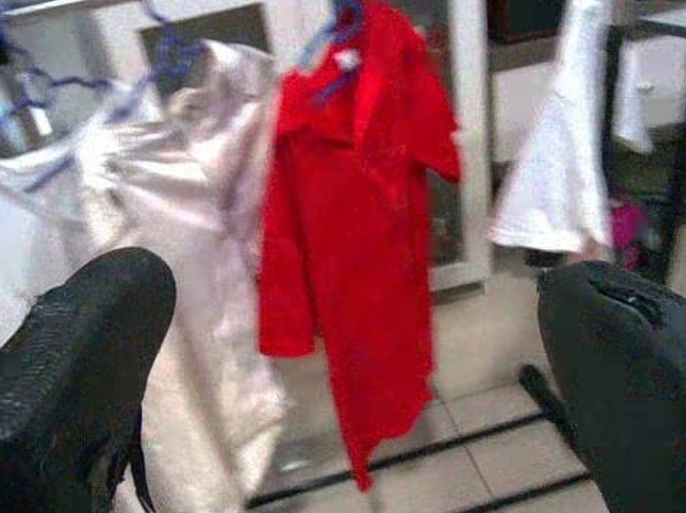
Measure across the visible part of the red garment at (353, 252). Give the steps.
True size ~ 49.7 cm
Endpoints: (334, 399), (386, 5)
Size in the image = sqrt((386 - 334)**2 + (399 - 5)**2) = 397 px
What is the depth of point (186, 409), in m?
0.619
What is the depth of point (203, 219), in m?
0.667
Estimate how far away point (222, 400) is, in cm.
73.4
